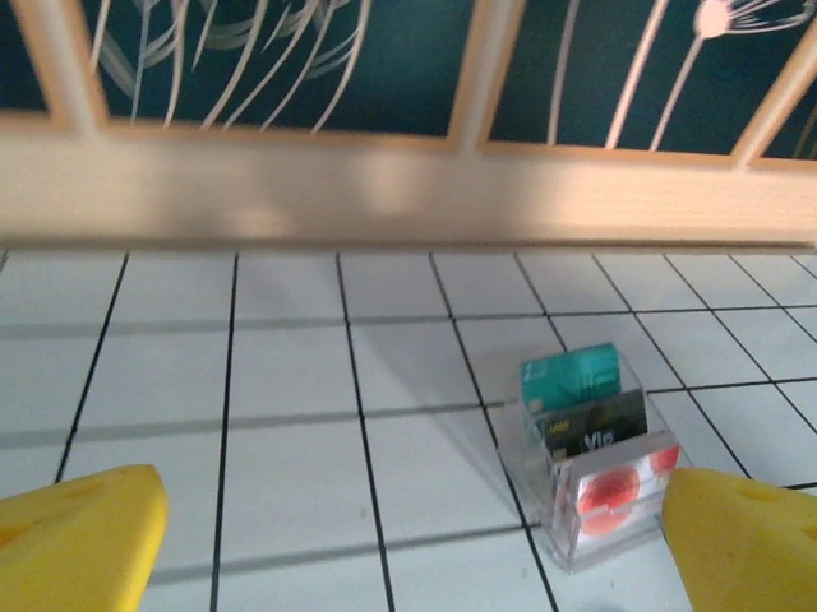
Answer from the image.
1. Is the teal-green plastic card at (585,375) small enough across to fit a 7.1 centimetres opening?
Yes
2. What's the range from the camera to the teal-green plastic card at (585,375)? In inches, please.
~14.4 inches
